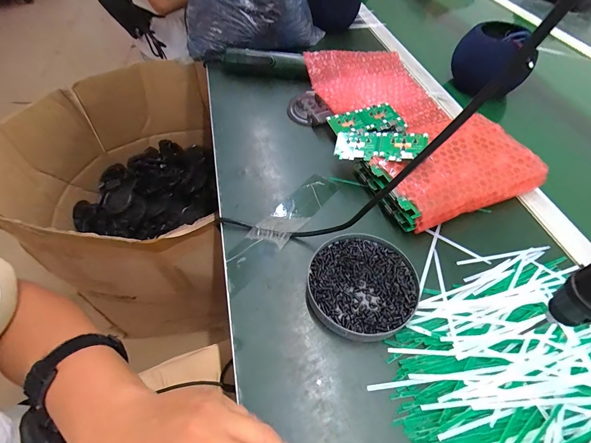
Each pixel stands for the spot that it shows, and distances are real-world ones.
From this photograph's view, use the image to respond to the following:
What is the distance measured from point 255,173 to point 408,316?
284 mm

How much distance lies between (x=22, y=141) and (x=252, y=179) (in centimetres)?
68.6

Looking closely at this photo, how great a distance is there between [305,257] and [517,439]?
239mm

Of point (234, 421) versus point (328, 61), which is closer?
point (234, 421)

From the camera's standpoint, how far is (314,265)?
33.0 cm

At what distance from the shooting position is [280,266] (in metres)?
0.351

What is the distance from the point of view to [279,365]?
11.51 inches

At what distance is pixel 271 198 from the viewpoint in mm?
420

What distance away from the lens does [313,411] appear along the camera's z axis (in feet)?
0.874

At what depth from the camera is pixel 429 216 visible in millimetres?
353

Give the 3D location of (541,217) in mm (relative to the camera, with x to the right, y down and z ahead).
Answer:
(320, -5, 403)

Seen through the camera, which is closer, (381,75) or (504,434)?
(504,434)

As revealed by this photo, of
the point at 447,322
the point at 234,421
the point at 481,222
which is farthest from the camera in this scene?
the point at 481,222

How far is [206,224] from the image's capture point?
0.519 metres

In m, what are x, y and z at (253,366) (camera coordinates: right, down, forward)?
(-0.040, 0.137, 0.293)

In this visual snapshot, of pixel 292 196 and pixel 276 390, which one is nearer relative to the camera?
pixel 276 390

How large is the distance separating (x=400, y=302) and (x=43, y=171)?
95.3 cm

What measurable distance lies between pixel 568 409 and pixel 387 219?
0.783ft

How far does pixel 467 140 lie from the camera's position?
418 millimetres

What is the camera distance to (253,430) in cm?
22.0

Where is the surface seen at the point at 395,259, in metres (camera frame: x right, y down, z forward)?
(0.109, 0.041, 0.336)

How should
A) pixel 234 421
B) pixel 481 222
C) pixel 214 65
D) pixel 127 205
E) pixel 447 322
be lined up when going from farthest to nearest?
pixel 127 205 > pixel 214 65 > pixel 481 222 > pixel 447 322 > pixel 234 421

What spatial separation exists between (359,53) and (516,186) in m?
0.348
